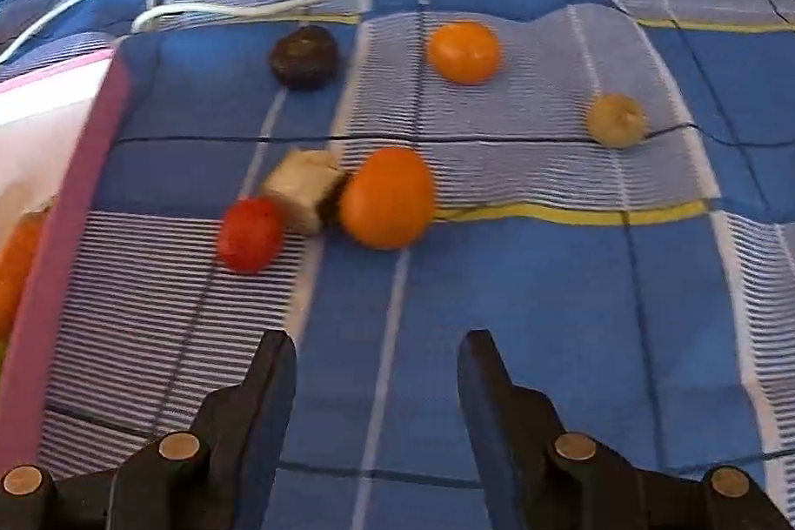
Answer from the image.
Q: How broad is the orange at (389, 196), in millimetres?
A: 38 millimetres
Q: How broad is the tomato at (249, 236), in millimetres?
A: 25 millimetres
